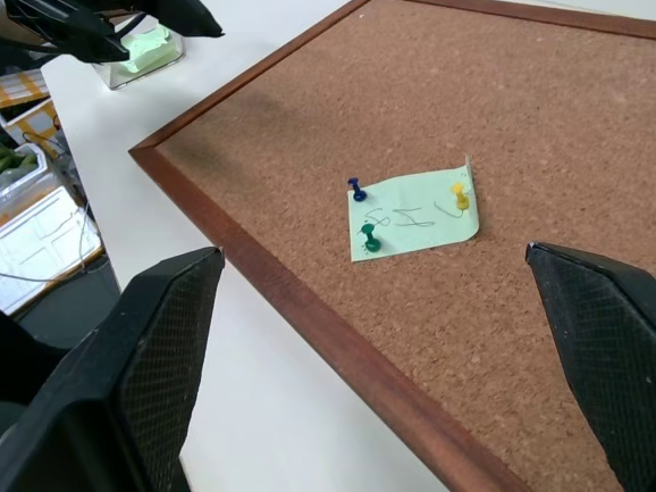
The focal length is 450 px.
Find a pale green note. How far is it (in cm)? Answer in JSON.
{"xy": [413, 213], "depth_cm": 23.3}
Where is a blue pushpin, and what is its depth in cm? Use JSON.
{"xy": [361, 196], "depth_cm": 25.0}
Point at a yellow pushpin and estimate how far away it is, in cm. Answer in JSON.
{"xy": [456, 190], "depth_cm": 22.1}
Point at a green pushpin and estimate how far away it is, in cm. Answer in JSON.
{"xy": [373, 244], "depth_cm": 22.5}
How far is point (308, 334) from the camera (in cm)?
20.4
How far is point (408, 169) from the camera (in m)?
0.258
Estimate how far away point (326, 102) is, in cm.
33.0
